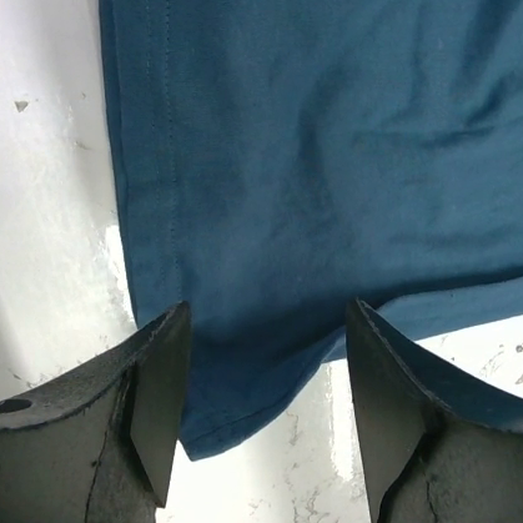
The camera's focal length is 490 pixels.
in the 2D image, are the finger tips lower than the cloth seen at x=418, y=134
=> Yes.
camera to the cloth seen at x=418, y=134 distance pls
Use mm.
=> It's about 208 millimetres away.
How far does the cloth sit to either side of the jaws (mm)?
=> Estimate: 64 millimetres to the right.
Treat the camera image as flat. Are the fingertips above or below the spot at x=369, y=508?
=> In the camera image, the fingertips are above the spot at x=369, y=508.
